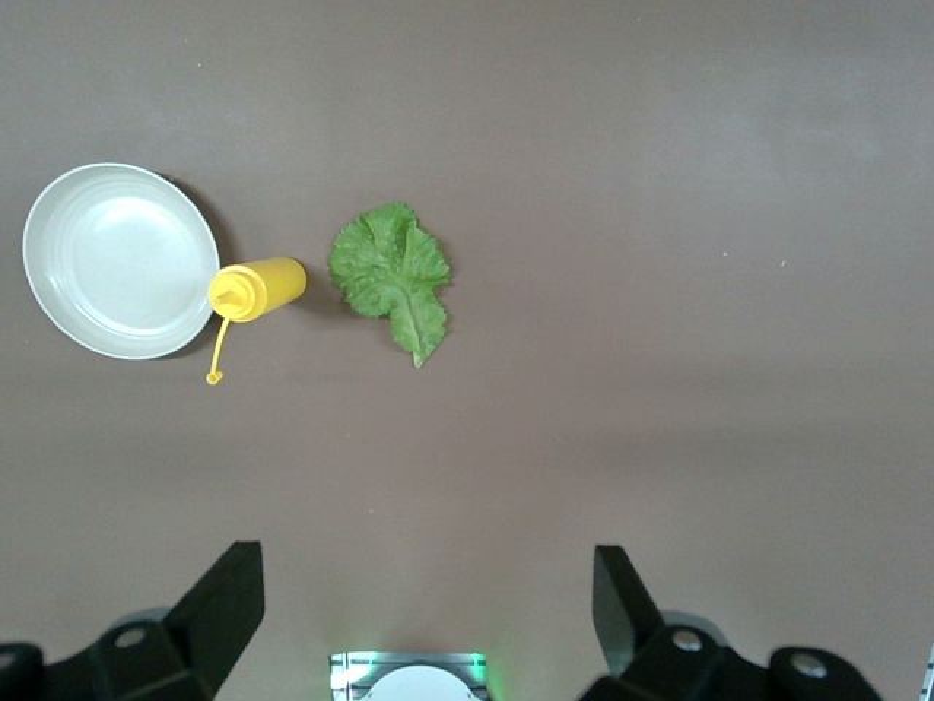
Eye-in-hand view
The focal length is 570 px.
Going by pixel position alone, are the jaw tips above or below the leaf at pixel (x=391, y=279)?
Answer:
Below.
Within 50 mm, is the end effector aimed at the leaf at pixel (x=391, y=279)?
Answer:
No.
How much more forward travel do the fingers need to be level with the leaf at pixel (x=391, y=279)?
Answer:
435 mm.
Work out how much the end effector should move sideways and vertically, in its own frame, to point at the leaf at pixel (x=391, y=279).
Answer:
66 mm to the left, 86 mm up.
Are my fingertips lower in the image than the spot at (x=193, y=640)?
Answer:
No.
